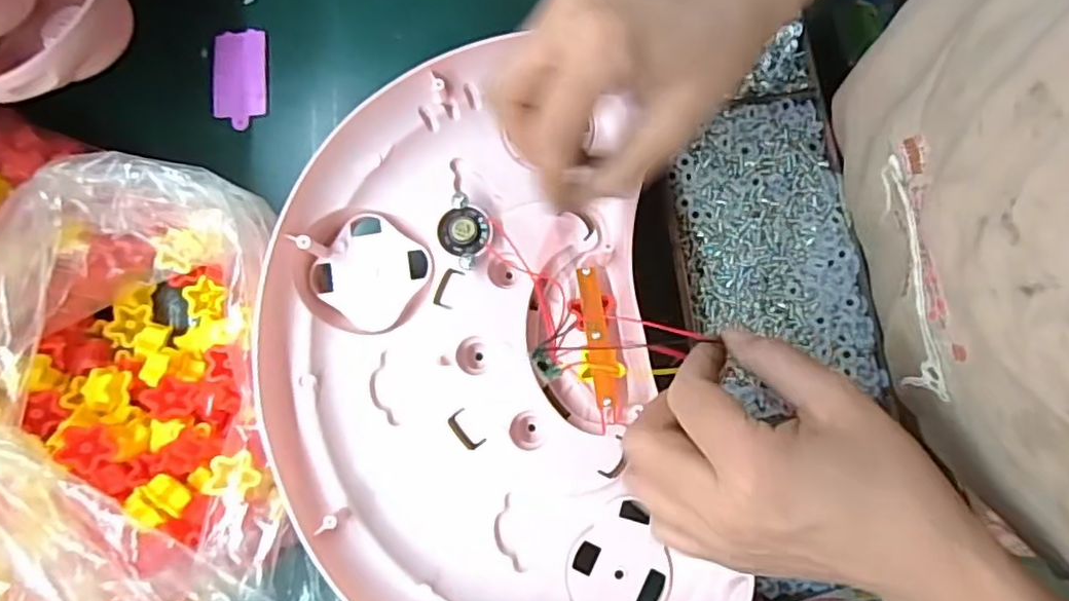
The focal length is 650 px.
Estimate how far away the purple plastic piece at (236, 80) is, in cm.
43.3
